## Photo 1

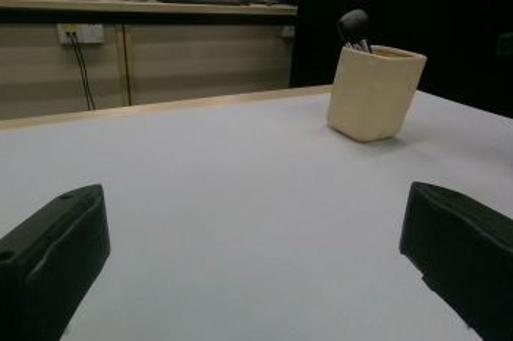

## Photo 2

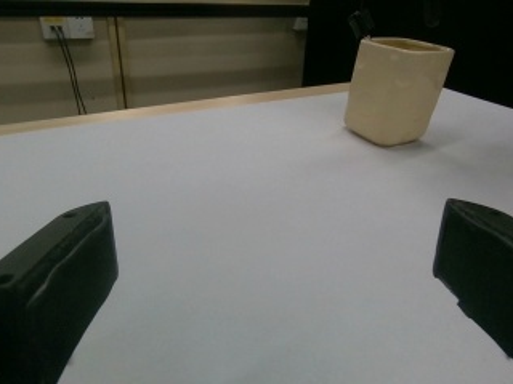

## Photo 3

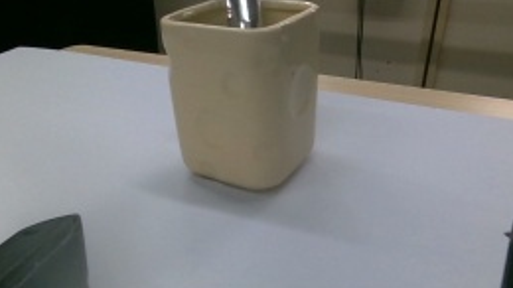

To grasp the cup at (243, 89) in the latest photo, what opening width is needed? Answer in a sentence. Width-wise, the cup at (243, 89) in the latest photo comes in at 3.7 inches.
